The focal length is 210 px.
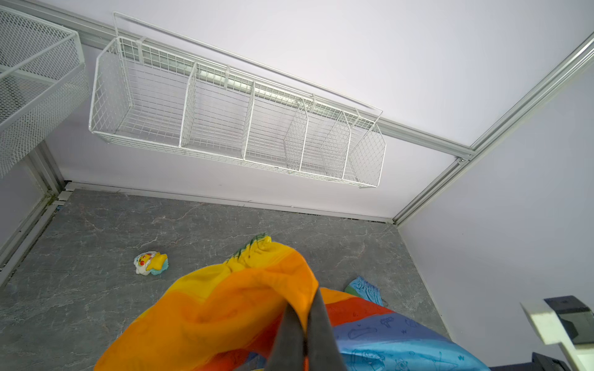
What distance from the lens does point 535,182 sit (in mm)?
592

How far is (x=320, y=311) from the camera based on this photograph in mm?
73

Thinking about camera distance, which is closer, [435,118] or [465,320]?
[435,118]

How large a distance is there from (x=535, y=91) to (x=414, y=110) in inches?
13.97

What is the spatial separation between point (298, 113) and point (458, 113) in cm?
47.9

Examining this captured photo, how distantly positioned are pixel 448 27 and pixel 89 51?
2.314 ft

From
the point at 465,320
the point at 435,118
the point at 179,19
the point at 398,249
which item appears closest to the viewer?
the point at 179,19

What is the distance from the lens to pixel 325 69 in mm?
473

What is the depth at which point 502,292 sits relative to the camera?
2.023 ft

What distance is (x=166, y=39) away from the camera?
388mm

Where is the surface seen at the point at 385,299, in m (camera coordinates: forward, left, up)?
(0.675, -0.273, -0.354)

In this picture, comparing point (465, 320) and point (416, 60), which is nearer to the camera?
point (416, 60)

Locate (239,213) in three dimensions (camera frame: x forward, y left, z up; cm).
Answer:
(68.0, 19.8, -9.5)

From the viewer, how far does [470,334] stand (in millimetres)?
664

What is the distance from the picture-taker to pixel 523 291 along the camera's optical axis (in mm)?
579

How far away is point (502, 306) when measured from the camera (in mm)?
611

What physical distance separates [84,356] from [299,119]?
2.017 feet

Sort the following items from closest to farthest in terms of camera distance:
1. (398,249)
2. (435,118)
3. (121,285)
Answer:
(121,285)
(435,118)
(398,249)

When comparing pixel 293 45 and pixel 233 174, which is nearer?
pixel 293 45

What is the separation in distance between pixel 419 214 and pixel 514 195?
12.21 inches

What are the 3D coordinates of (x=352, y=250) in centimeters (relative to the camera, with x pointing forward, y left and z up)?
(75.5, -19.0, -23.1)

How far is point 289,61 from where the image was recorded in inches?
17.71

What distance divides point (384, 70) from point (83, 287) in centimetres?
79.0
